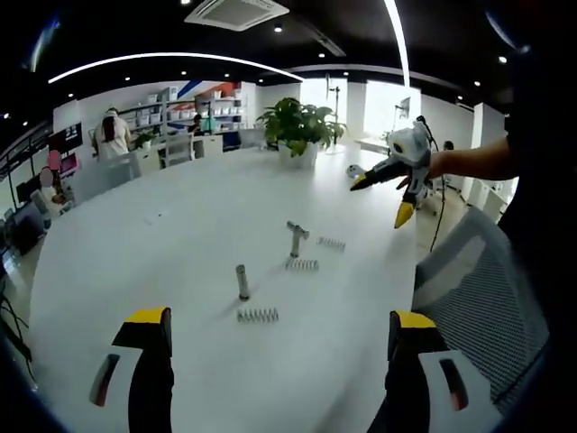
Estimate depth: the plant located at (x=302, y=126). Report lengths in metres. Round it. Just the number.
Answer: 0.7
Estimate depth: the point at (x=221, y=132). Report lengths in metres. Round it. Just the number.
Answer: 4.2
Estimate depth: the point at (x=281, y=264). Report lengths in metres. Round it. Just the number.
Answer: 0.3
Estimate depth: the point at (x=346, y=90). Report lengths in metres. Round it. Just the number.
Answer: 4.2
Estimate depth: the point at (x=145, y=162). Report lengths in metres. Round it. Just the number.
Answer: 2.0
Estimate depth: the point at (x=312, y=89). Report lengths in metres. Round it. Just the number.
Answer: 4.8
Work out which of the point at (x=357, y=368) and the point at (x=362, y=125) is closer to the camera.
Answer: point at (x=357, y=368)
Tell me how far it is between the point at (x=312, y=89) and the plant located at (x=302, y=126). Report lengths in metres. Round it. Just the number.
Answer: 5.6
